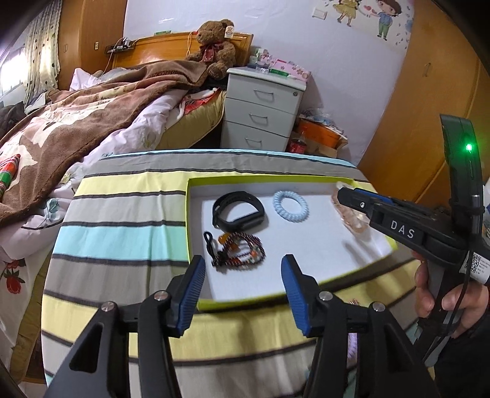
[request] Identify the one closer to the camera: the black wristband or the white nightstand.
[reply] the black wristband
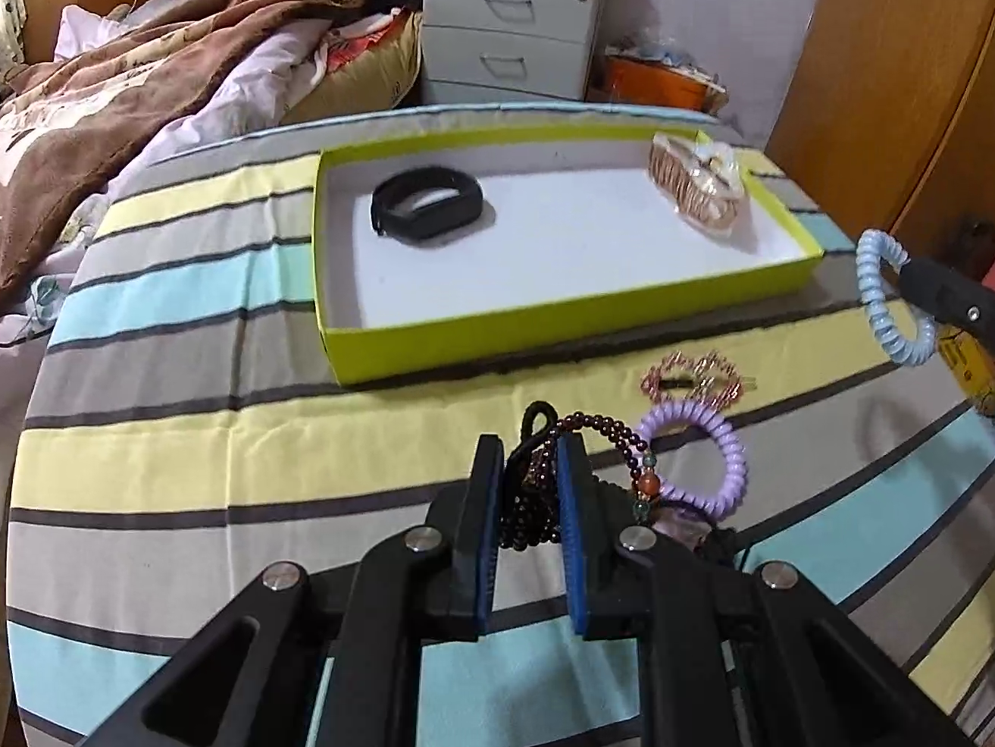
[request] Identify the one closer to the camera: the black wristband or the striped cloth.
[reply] the striped cloth
